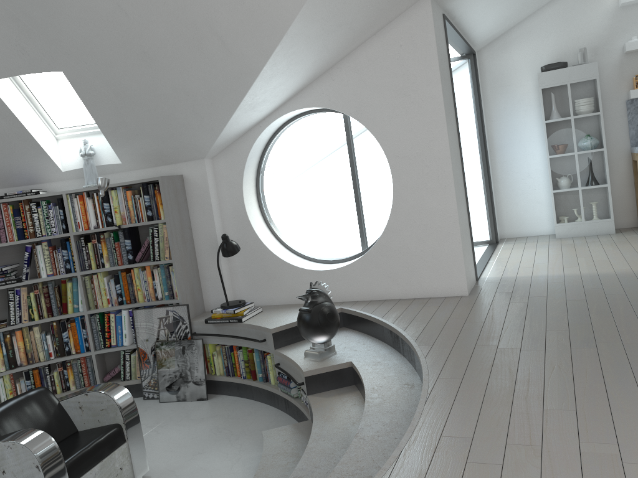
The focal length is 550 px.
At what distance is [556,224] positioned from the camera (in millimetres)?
6662

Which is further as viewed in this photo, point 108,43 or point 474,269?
point 474,269

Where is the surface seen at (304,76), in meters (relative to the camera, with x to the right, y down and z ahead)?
(-0.12, -1.22, 4.60)

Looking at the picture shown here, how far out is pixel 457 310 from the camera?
4165 mm

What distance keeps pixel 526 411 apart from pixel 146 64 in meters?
3.39

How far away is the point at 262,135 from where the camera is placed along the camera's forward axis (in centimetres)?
516

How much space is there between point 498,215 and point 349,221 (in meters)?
18.0

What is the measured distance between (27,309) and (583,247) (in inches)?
220

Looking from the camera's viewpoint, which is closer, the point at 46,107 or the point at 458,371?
the point at 458,371

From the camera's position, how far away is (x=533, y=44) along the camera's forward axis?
6.86m

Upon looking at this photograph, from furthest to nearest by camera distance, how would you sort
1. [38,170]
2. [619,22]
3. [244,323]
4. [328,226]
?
[328,226]
[619,22]
[38,170]
[244,323]

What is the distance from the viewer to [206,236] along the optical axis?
5.32 meters

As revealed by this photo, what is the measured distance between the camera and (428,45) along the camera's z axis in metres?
4.42

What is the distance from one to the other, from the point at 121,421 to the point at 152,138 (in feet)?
8.17

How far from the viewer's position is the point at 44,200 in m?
5.12

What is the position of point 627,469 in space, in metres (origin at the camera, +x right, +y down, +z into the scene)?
(1.05, 0.84, 1.88)

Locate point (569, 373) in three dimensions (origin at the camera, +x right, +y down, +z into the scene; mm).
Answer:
(1238, 746, 2733)

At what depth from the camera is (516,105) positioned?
7.02m

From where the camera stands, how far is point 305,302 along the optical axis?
4054 mm

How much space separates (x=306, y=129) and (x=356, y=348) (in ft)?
109

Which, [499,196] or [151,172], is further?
[499,196]

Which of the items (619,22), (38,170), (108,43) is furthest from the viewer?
(619,22)

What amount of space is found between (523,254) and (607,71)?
254 centimetres
